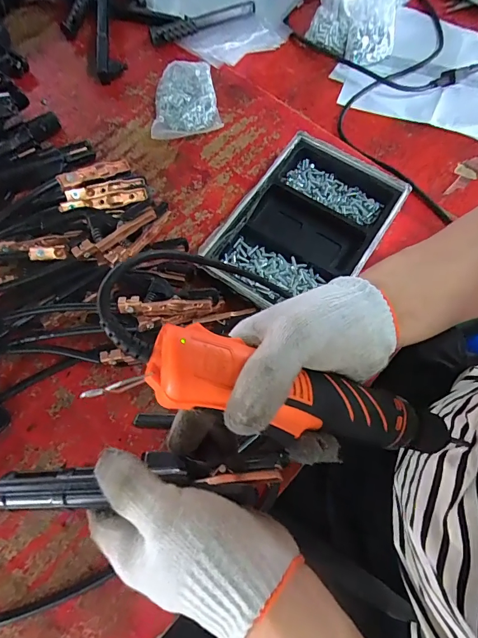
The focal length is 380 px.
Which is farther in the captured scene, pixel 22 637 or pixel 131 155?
pixel 131 155

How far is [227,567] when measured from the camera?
0.654 ft

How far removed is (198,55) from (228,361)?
0.526m

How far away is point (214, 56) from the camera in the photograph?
21.65 inches

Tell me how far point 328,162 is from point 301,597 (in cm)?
44.1

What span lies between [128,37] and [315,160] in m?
0.341

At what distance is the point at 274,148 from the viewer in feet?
1.678

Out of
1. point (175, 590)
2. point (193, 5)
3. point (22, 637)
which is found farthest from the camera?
point (193, 5)

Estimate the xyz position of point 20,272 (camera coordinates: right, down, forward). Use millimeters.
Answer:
(-260, -56, 455)

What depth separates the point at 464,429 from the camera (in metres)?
0.327

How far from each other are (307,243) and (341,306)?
0.256 meters

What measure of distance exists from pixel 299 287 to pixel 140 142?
30.0 cm

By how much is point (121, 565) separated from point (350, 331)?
0.642 feet

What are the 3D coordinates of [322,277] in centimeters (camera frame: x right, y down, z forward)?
(9.3, -4.6, 42.6)

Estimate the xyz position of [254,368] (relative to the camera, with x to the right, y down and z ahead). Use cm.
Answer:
(0.9, 2.7, 20.8)

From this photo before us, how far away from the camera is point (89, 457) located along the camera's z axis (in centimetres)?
38.3

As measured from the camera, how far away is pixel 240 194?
0.492m

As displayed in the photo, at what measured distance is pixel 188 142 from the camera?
20.13 inches

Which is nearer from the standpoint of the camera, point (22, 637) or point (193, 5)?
point (22, 637)

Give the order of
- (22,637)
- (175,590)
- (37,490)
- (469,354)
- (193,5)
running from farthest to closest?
(193,5) → (469,354) → (22,637) → (37,490) → (175,590)

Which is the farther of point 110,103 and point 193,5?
point 193,5

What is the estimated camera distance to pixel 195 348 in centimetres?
21.5

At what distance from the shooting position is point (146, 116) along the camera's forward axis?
53.3 centimetres
